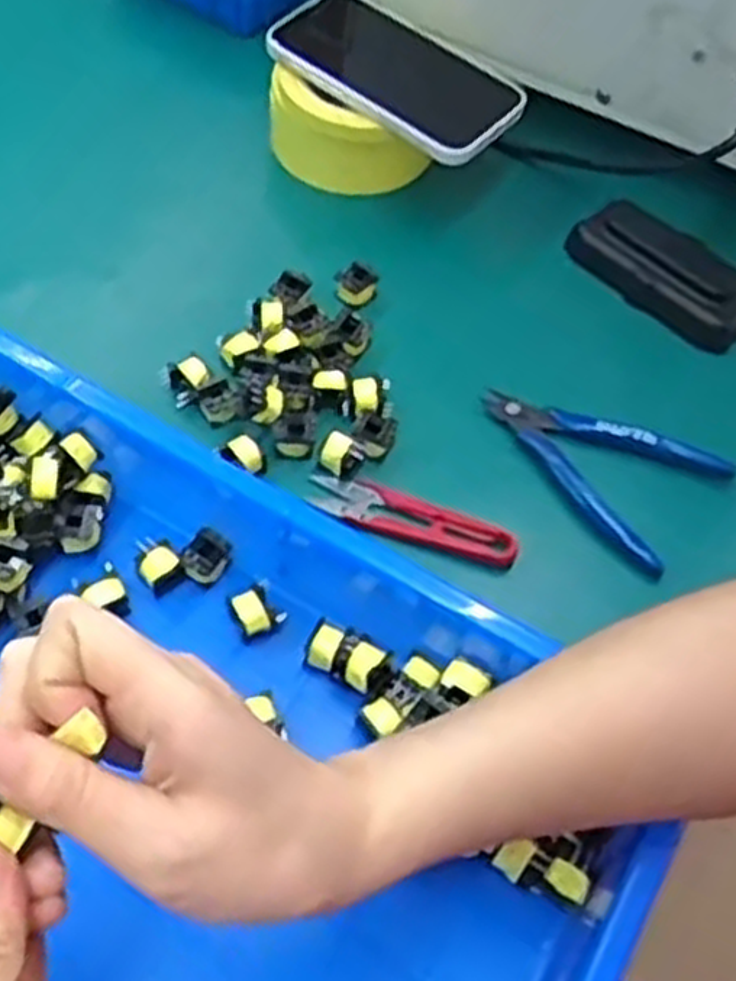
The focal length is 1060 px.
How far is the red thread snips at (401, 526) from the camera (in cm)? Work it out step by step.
Endpoints: (313, 484), (519, 550)
Actual size ≈ 10.5 cm
Apparent size = sqrt((519 - 313)^2 + (550 - 484)^2) = 216 px
Distance from the camera = focal length * actual size / apparent size = 1060 * 10.5 / 216 = 51.5 cm
